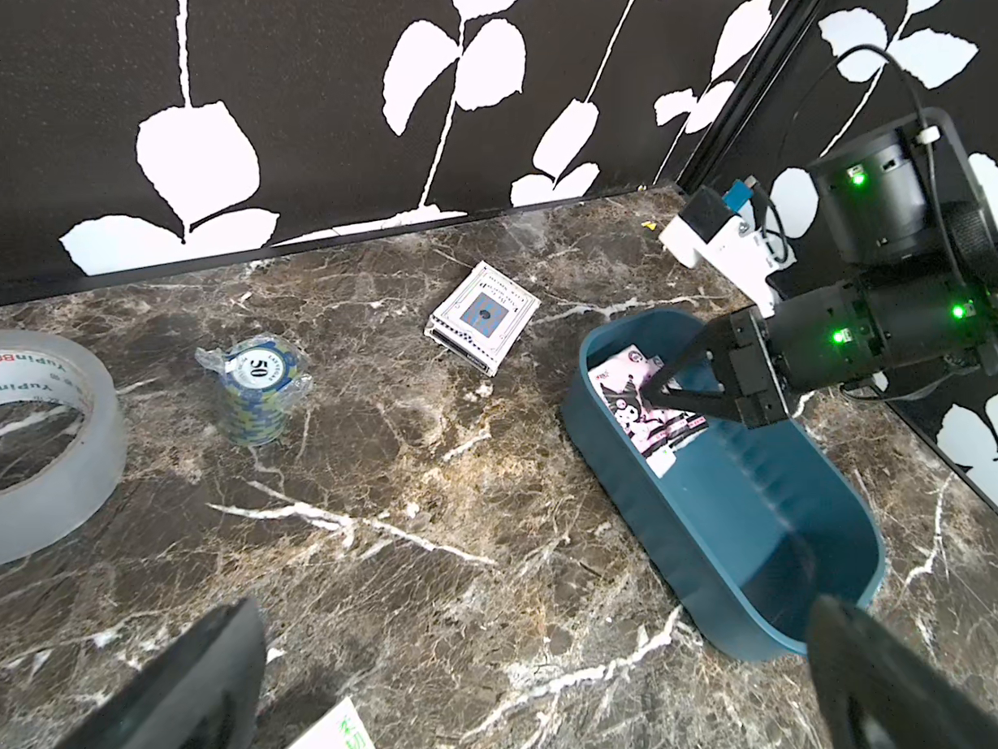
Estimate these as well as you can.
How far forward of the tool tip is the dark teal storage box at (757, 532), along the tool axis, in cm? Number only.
26.3
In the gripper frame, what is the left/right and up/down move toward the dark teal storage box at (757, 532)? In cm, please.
17.3 right / 25.9 down
